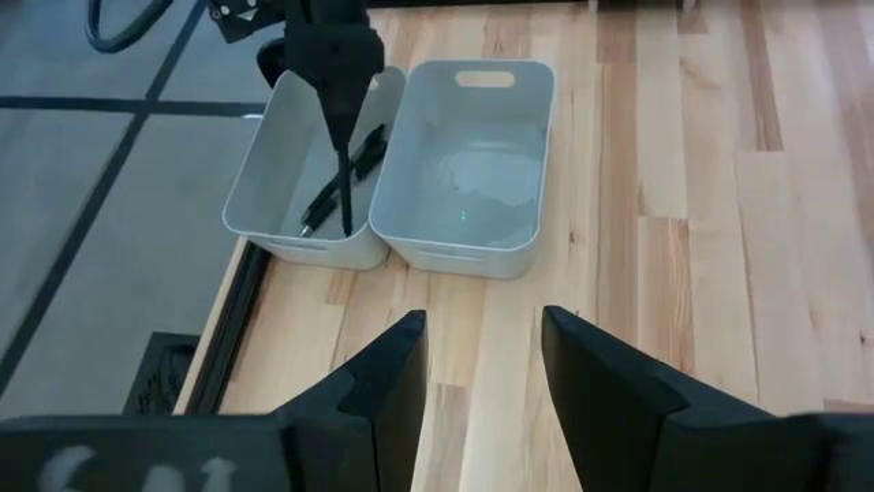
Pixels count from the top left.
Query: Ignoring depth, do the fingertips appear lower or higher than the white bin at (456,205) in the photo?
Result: lower
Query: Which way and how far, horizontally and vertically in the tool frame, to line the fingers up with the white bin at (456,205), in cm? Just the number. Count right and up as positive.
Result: 0.4, -5.5
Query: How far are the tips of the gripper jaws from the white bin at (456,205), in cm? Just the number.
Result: 34.5
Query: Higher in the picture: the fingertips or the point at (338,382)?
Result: the fingertips
